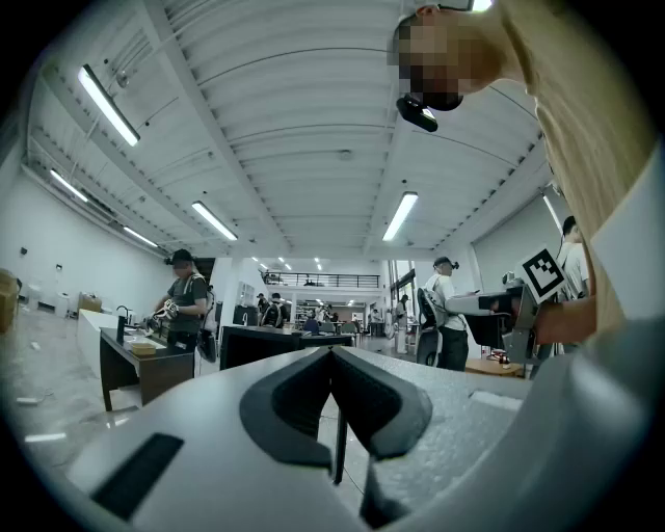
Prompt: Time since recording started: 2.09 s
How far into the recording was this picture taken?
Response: 2.09 seconds in

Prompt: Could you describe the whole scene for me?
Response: This is a fisheye view of a large, bright indoor workspace with a white ceiling and long strip lights. Black gripper jaws point over a pale surface in front, and a person in a tan top with a blurred face leans in from the upper right. Other people stand around the room near desks, with a railed upper level in the background.

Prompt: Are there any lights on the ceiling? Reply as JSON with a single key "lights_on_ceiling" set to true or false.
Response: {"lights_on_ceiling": true}

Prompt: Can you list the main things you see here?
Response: I can see black gripper jaws, a pale tabletop, several people, dark desks, a black-and-white square marker, ceiling lights and a white ceiling.

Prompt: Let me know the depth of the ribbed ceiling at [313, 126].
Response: 4.3 ft.

